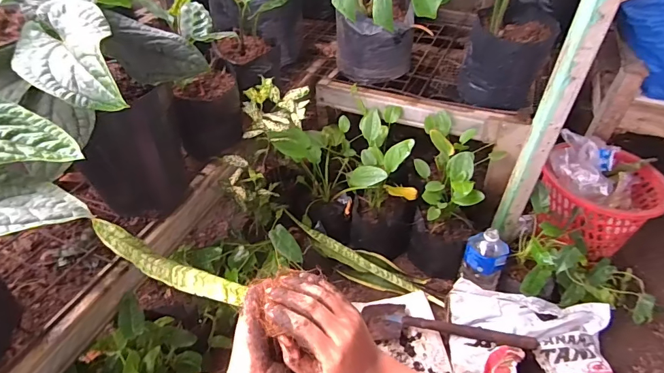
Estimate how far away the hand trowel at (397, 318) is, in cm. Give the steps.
Endpoints: (368, 329), (536, 339)
True span ≈ 37.9 cm
Span in pixels = √((536 − 368)² + (339 − 329)²) = 168 px
Focal length ≈ 400 px
Depth = focal length × true span ÷ span in pixels = 400 × 37.9 ÷ 168 = 90.2 cm
